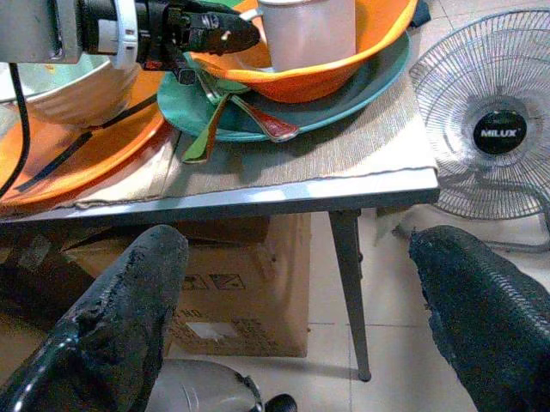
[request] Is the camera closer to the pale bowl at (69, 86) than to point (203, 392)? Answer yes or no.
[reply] yes
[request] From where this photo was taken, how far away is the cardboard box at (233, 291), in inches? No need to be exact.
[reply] ~23 inches
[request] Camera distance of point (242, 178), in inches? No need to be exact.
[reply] ~11 inches
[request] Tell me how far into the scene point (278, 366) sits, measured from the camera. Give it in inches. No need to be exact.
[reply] ~32 inches
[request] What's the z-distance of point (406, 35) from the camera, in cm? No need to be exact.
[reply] ~30 centimeters
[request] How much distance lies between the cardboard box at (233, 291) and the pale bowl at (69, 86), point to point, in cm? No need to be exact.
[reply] ~38 centimeters
